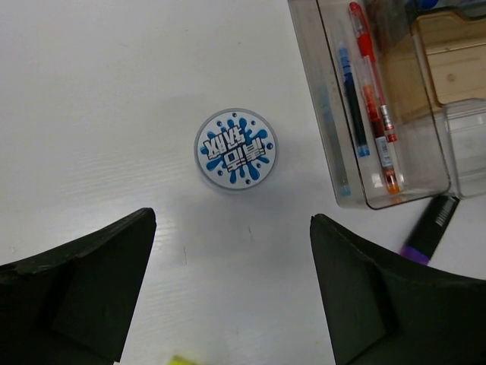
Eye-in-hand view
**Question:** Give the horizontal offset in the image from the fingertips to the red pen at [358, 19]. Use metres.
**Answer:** About 0.12 m right.

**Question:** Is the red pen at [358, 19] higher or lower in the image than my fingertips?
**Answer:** The red pen at [358, 19] is higher in the image.

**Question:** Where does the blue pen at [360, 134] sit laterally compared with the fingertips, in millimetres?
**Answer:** From here, 124 mm right.

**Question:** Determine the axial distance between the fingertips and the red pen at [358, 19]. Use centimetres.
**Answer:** 25 cm in the pointing direction.

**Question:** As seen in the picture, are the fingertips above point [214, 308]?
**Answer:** Yes.

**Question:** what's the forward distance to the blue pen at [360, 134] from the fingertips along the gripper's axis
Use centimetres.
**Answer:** 15 cm in the pointing direction.

